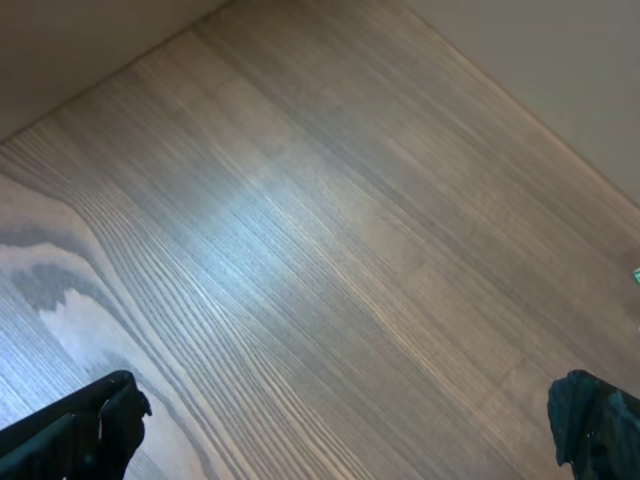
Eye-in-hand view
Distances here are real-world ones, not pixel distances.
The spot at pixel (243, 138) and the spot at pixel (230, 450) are 38 cm apart.
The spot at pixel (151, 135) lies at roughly 58 cm from the camera.
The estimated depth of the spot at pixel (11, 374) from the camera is 48 cm.
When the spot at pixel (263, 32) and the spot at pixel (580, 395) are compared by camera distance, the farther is the spot at pixel (263, 32).
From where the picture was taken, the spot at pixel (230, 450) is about 46 cm away.
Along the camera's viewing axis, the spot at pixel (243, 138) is 59 cm out.
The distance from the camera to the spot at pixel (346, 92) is 62 cm.
